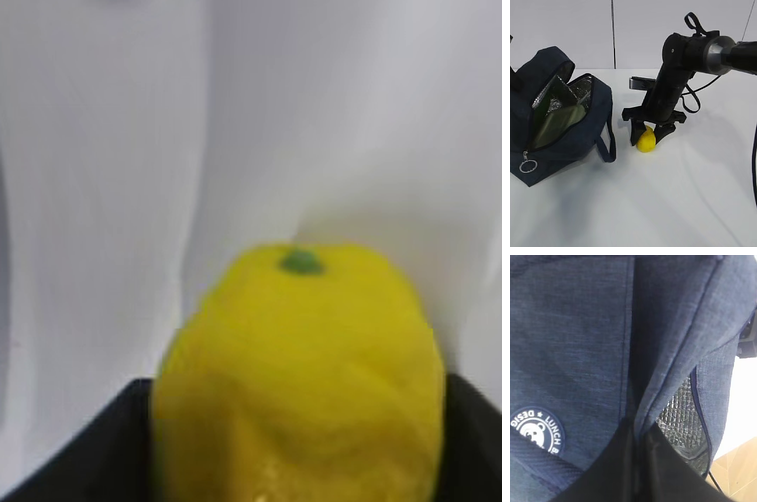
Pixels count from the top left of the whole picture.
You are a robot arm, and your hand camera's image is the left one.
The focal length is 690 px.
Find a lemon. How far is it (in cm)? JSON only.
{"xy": [298, 419], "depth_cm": 9.6}
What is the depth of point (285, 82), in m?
0.116
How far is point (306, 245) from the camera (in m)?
0.124
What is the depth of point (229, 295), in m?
0.108
